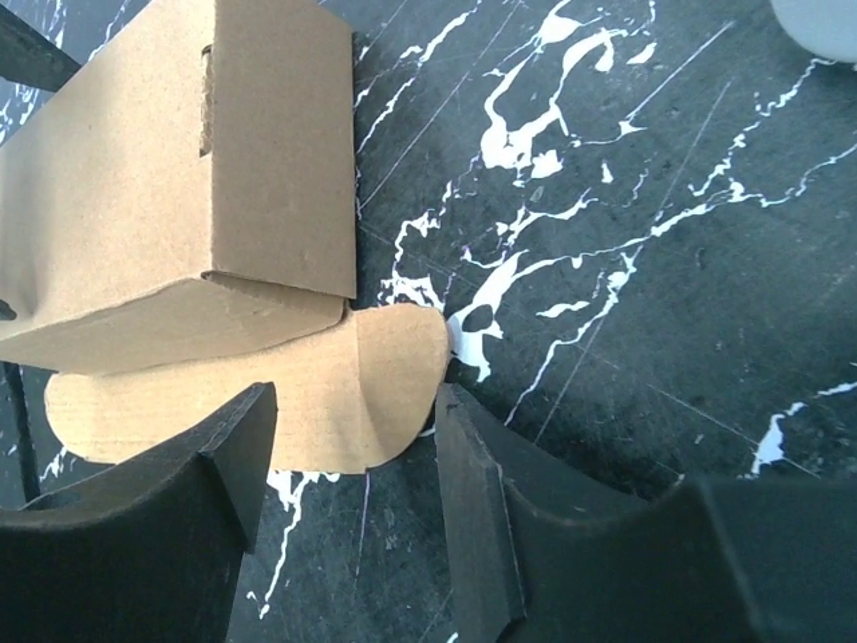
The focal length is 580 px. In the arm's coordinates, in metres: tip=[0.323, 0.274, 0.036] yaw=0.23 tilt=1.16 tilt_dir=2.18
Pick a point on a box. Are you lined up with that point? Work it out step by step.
Box: pixel (170, 224)
Where the gripper would land if lowered straight down: (397, 397)
Gap right in the image ≈ -0.032 m
Gap up in the image ≈ 0.044 m
Image right, in the arm's axes = (cos(yaw), sin(yaw)) = (cos(0.23), sin(0.23)) = (0.974, 0.228)
Image up, in the arm's axes = (-sin(yaw), cos(yaw)) = (-0.228, 0.974)
Move = gap right × image right + gap up × image up = -0.032 × (0.974, 0.228) + 0.044 × (-0.228, 0.974) = (-0.041, 0.036) m
Goal = tip + move = (0.323, 0.274) + (-0.041, 0.036) = (0.282, 0.310) m
Distance to move = √((-0.041)² + 0.036²) = 0.055 m
Lined up (within 0.02 m)? 0.055 ≥ 0.02, so no
